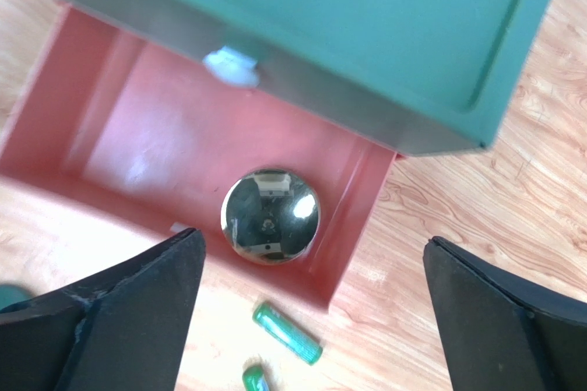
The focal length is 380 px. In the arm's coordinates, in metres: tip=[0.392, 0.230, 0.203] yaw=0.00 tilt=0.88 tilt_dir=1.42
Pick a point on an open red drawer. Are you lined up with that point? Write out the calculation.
Open red drawer: pixel (105, 138)
Spot straight below the gripper: (295, 227)
Offset right in the image ~ -0.117 m
Offset up in the image ~ 0.056 m
Image right, in the arm's axes = (cos(yaw), sin(yaw)) = (cos(0.00), sin(0.00)) = (1.000, 0.000)
Image up, in the arm's axes = (-sin(yaw), cos(yaw)) = (0.000, 1.000)
Move = offset right * image right + offset up * image up = -0.117 * (1.000, 0.000) + 0.056 * (0.000, 1.000) = (-0.117, 0.056) m
Target = tip + move = (0.392, 0.230) + (-0.117, 0.056) = (0.275, 0.286) m
Length of the move = sqrt((-0.117)**2 + 0.056**2) = 0.130 m
Lined up (within 0.02 m)? 0.130 >= 0.02, so no
